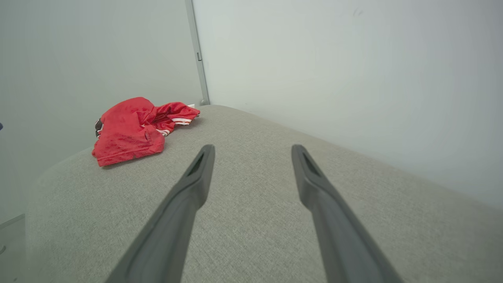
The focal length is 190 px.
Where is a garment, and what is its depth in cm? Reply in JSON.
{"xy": [129, 133], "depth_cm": 37.2}
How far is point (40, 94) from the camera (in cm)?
55.8
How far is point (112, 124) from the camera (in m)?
0.372
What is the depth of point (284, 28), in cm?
57.0
